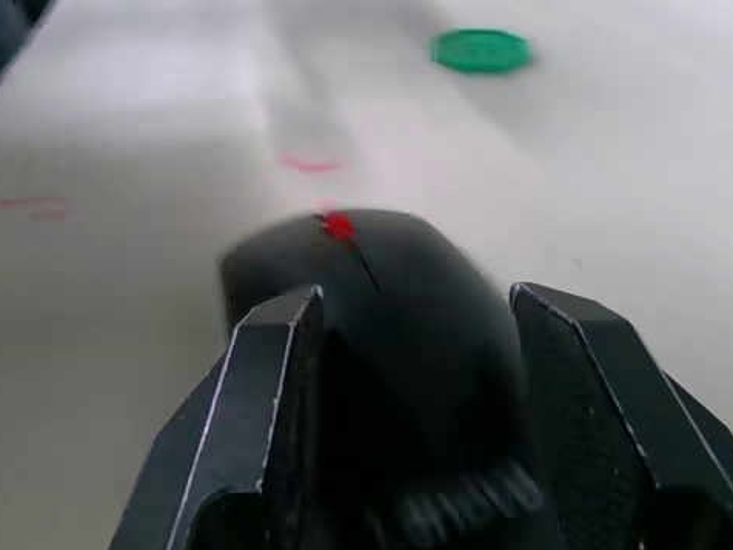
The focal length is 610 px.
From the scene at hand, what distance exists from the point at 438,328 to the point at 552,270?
0.070m

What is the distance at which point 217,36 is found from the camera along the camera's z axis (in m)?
0.316

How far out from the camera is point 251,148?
0.225 metres

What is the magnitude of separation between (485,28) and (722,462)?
0.295 metres

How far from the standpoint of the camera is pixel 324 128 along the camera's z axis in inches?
9.32

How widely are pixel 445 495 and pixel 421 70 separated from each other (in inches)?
9.07

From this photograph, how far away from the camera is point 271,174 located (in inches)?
8.33

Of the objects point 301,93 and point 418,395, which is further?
point 301,93

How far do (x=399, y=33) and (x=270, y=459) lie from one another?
11.44 inches

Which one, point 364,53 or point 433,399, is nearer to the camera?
point 433,399

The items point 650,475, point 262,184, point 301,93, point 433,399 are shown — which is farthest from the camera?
point 301,93

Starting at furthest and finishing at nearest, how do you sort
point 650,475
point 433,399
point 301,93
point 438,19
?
point 438,19, point 301,93, point 433,399, point 650,475

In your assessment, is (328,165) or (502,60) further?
(502,60)

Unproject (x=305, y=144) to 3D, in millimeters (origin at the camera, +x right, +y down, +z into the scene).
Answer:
(-23, -49, 227)

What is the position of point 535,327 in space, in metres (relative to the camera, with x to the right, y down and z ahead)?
(0.025, 0.008, 0.091)

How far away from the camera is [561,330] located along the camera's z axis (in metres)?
0.078

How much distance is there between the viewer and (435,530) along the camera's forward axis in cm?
8.2

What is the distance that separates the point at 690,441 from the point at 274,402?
0.043 meters

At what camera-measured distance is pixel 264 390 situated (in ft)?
0.218

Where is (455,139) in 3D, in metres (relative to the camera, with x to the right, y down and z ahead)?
(0.034, -0.051, 0.228)

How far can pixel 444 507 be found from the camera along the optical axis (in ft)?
0.274

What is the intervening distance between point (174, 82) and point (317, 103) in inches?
2.88

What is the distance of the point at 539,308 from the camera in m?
0.088
